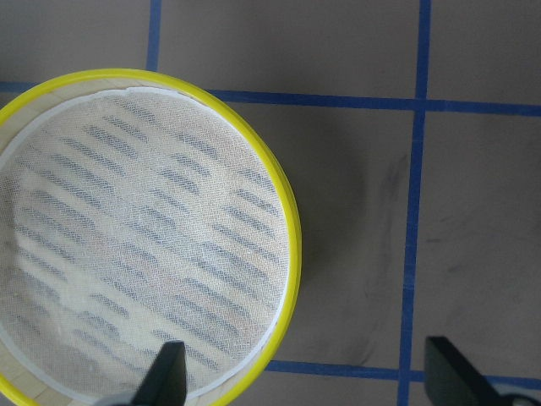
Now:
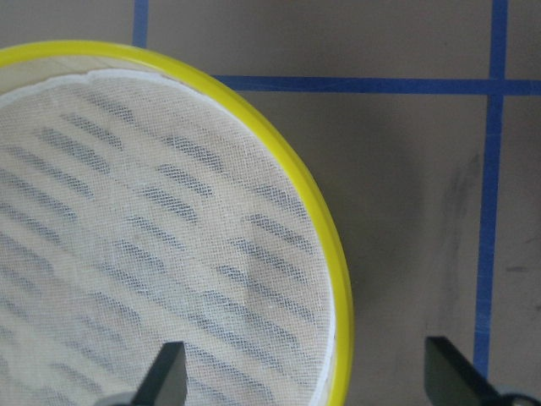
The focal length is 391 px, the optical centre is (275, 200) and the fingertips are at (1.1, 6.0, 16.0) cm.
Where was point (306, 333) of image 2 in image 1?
[273, 270]
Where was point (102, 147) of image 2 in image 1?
[133, 140]
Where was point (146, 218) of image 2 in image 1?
[163, 190]
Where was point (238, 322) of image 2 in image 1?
[226, 263]
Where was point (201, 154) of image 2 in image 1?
[203, 146]
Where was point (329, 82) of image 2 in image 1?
[296, 97]
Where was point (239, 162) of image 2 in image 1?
[229, 153]
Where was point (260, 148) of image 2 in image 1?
[244, 143]
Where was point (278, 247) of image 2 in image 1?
[255, 211]
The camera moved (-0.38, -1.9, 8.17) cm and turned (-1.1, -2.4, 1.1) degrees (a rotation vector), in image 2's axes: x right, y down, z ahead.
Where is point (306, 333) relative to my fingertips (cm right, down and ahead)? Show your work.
Match in image 1: (273, 270)
Lens distortion: small
With the camera's turn undone = (273, 270) rotated by (1.1, 2.4, -1.1) degrees = (291, 262)
Disparity in y = 262 - 333 = -71 px
Pixels from centre = 262 - 200 = 62 px
Depth = (focal length × move down - pixels from centre × move ahead) / disparity = (391 × (-1.9) - 62 × 8.17) / (-71) = (-742.9 - 506.54) / (-71) = -1249.44 / (-71) = 17.6 cm
Right of the camera = (x - centre x) × depth / focal length = (306 - 275) × 17.6 / 391 = 1.4 cm
Down from the camera = (y - centre y) × depth / focal length = (333 - 200) × 17.6 / 391 = 6.0 cm
From the fingertips = (right, down, depth) - fingertips = (1.4, 6.0, 17.6) - (1.1, 6.0, 16.0) = (0.3, 0.0, 1.6) cm
Between the fingers? no
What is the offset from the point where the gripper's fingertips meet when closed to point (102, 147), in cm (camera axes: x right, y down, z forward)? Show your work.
Match in image 1: (133, 140)
Lens distortion: small
With the camera's turn undone = (133, 140) rotated by (1.1, 2.4, -1.1) degrees = (150, 136)
Disparity in x = 150 - 102 = 48 px
Pixels from centre = 150 - 275 = -125 px
Depth = (focal length × move right - pixels from centre × move ahead) / disparity = (391 × (-0.38) - (-125) × 8.17) / 48 = (-148.58 - (-1021.25)) / 48 = 872.67 / 48 = 18.2 cm
Right of the camera = (x - centre x) × depth / focal length = (102 - 275) × 18.2 / 391 = -8.1 cm
Down from the camera = (y - centre y) × depth / focal length = (147 - 200) × 18.2 / 391 = -2.5 cm
From the fingertips = (right, down, depth) - fingertips = (-8.1, -2.5, 18.2) - (1.1, 6.0, 16.0) = (-9.2, -8.5, 2.2) cm
Between the fingers? no
